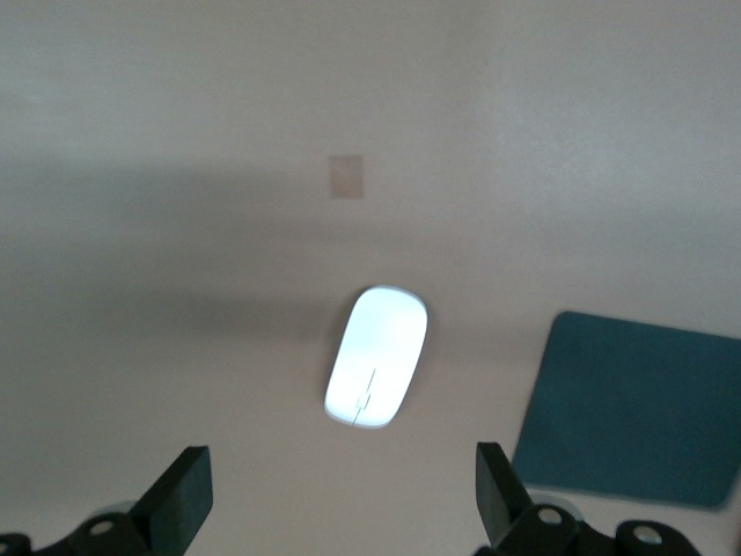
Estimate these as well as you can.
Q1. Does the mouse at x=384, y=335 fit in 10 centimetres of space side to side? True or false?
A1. true

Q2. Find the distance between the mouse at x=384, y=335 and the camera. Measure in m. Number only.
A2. 0.337

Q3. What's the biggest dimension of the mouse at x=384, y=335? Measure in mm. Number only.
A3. 116

